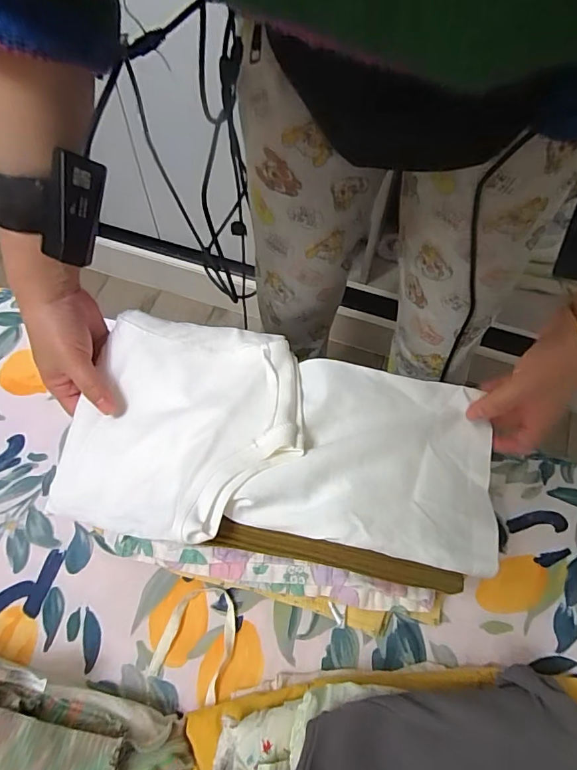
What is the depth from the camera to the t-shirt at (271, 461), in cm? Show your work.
Edge pixels: (63, 441), (494, 512)
Physical size across the line of sight ≈ 35.9 cm
Size in pixels = √((494 - 63)² + (512 - 441)²) = 437 px
Focal length ≈ 460 px
Distance = focal length × physical size / size in pixels = 460 × 35.9 / 437 = 37.8 cm
